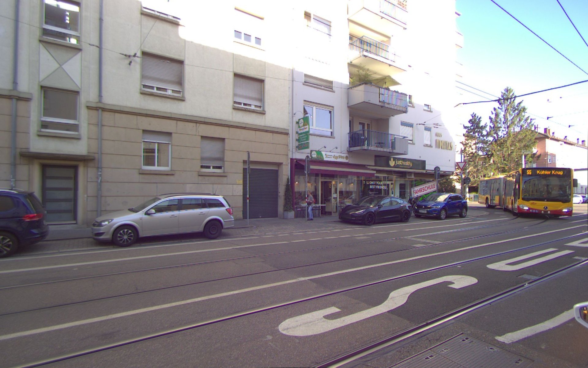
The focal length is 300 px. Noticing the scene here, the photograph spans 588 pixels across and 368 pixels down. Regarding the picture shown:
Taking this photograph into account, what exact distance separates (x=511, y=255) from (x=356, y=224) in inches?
315

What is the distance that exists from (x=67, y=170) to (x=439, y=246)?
1346cm

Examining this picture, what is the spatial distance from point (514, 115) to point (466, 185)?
72.1ft

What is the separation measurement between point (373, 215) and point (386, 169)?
9282 millimetres

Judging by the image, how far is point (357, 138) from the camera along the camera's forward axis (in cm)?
1859

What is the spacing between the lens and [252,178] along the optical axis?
1613cm

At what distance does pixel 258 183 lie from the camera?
16.3 metres

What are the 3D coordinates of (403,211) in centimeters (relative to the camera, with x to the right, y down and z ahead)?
(595, 132, 1672)

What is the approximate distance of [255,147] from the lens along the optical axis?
622 inches

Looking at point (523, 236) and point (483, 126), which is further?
point (483, 126)

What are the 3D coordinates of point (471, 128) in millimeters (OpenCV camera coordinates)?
(34313, -10977, 59172)

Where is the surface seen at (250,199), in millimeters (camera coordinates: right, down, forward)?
(-2458, 665, 15989)

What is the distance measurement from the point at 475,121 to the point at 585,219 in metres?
49.7

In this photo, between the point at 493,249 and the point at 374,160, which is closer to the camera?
the point at 493,249

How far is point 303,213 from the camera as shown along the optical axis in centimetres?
1782

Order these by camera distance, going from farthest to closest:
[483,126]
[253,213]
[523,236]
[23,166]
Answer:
[483,126]
[253,213]
[23,166]
[523,236]

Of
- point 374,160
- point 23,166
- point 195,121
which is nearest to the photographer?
point 23,166

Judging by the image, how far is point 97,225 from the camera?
892 centimetres

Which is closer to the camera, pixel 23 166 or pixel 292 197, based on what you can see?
pixel 23 166

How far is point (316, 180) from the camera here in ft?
68.9

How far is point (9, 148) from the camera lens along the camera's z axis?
34.2 ft

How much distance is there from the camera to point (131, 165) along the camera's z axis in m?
12.6

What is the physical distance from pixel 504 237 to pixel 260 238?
7.84 metres
